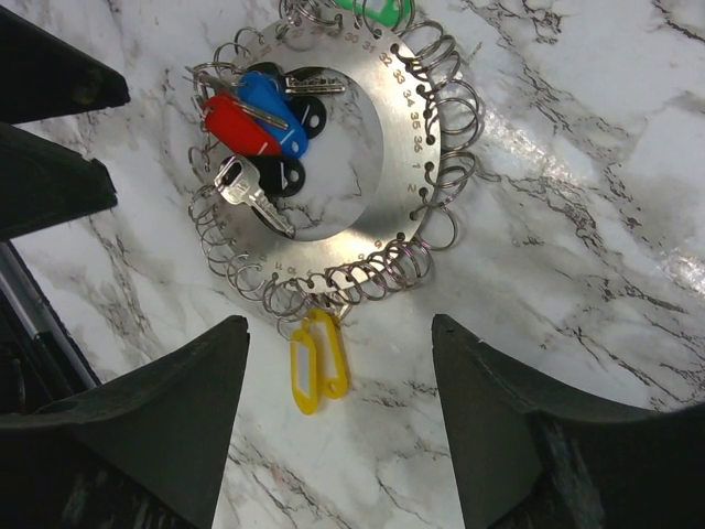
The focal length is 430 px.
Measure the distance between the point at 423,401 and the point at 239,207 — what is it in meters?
0.142

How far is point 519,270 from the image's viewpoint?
0.601ft

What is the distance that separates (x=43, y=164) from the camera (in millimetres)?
106

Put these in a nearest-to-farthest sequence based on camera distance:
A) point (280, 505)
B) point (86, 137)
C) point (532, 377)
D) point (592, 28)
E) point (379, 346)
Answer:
point (532, 377) → point (592, 28) → point (379, 346) → point (280, 505) → point (86, 137)

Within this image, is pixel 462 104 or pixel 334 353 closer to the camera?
pixel 462 104

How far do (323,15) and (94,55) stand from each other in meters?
0.192

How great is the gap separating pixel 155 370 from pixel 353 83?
169 mm

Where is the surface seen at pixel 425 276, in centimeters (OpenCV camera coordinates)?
(3.3, 0.4, 20.2)

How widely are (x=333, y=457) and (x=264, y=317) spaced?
86 millimetres

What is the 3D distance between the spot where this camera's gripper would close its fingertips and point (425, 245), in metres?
0.070

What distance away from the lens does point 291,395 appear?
24.5cm

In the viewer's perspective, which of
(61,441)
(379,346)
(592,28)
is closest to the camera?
(61,441)

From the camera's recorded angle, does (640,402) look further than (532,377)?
Yes

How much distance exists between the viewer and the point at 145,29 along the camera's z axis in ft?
0.905

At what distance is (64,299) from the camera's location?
34.5 centimetres

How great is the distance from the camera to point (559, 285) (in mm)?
176

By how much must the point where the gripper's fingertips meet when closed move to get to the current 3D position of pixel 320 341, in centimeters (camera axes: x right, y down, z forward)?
(-1.2, 1.9, 7.8)

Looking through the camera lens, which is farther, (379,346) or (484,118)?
(379,346)

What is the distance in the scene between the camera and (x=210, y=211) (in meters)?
0.260

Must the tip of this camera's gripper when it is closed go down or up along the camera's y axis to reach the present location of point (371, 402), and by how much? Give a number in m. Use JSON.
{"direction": "down", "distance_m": 0.050}

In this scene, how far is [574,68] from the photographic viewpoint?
6.59 inches

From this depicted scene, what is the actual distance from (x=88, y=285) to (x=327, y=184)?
0.735ft

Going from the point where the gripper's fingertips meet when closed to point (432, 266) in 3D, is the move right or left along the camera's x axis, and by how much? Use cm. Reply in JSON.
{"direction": "right", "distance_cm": 4.2}

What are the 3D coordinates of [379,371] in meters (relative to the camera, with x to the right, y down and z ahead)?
(0.012, 0.053, 0.218)

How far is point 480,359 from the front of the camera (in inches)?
3.89

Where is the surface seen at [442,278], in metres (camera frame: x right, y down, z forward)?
(0.040, 0.005, 0.199)

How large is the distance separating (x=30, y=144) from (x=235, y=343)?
0.242 feet
